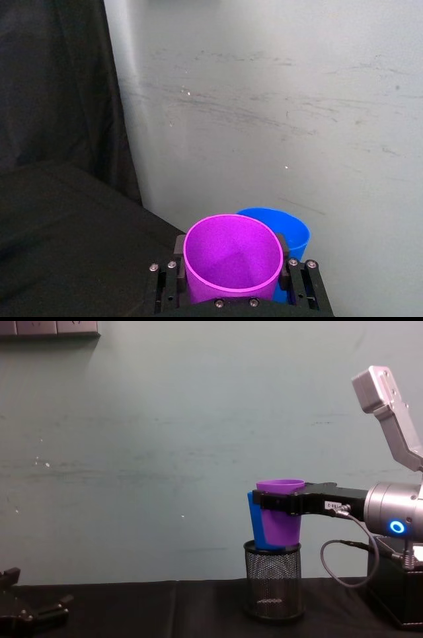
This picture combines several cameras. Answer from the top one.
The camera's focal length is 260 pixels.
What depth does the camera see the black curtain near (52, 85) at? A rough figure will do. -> 28 inches
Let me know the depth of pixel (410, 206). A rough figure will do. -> 19 inches
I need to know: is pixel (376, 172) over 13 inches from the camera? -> yes
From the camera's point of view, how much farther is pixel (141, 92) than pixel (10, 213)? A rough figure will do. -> 15 inches
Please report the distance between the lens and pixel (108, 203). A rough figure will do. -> 22 inches
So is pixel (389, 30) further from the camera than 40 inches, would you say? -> no
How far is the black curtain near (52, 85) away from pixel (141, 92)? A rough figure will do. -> 11 inches
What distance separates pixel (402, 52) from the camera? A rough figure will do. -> 17 inches
